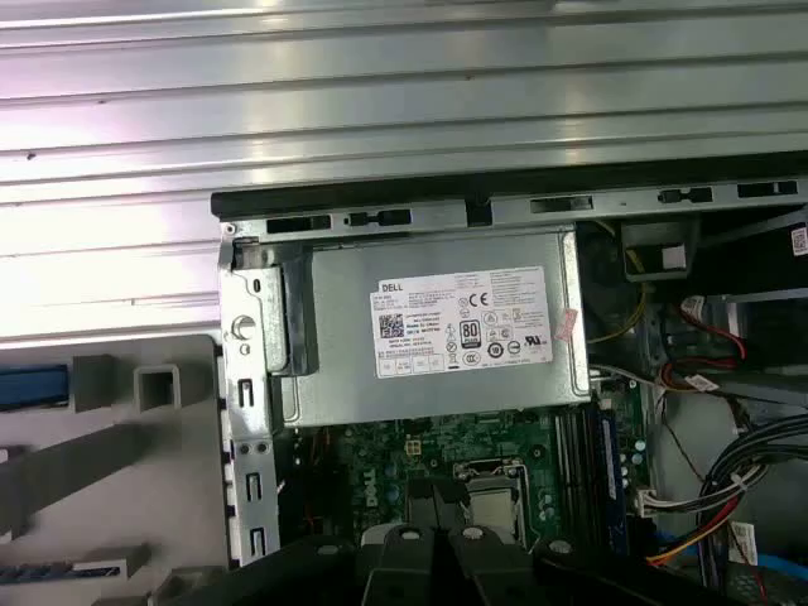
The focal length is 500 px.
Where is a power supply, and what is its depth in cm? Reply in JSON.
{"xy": [429, 328], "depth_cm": 21.9}
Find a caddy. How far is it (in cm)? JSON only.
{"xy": [95, 461], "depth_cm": 31.5}
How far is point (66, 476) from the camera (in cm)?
28.4
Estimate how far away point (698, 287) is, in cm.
31.0
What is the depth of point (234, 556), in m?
0.364
